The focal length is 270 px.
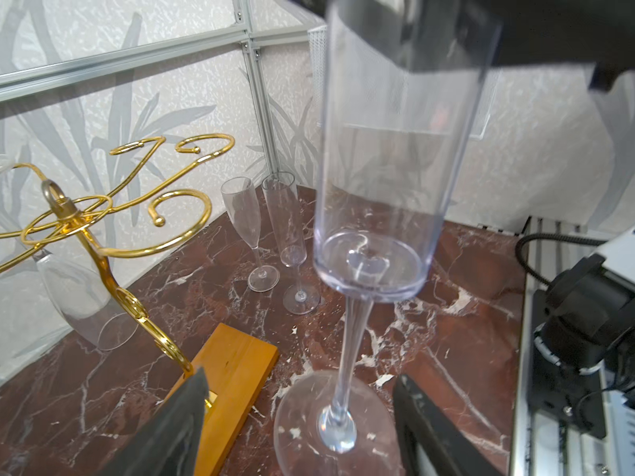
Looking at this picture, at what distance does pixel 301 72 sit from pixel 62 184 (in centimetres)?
59.4

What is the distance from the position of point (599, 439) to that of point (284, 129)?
0.862 m

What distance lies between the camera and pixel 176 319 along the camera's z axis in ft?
1.650

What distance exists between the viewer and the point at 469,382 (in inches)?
15.28

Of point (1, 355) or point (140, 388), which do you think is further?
point (1, 355)

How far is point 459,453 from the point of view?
0.066 m

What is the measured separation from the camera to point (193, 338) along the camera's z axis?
0.469 metres

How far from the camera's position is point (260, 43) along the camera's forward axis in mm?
701

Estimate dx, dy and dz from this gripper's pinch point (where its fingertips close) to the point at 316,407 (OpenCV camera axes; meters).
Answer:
(0.005, 0.171, 0.280)

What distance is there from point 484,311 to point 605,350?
0.136 meters

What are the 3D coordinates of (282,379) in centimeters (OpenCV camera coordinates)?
(-5.6, 20.2, 40.6)

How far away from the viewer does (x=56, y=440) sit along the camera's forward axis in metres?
0.361

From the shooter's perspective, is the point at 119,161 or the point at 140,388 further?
the point at 119,161

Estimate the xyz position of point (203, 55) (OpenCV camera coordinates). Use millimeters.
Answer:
(-285, -424, 641)

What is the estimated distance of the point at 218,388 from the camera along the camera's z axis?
1.255 feet

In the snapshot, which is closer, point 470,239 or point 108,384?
point 108,384

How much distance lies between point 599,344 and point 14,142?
0.869 metres

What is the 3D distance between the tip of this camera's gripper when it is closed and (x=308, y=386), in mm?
338

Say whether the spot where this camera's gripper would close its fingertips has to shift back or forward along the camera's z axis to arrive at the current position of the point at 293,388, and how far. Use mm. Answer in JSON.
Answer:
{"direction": "forward", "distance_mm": 300}

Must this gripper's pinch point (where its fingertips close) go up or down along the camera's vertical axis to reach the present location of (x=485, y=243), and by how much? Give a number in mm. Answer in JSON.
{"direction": "up", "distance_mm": 40}

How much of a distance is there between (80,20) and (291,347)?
25.32 inches

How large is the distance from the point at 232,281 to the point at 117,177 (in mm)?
325

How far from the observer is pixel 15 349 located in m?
0.463

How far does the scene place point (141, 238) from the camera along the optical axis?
620 mm

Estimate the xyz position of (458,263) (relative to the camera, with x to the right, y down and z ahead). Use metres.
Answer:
(0.276, 0.046, 0.549)
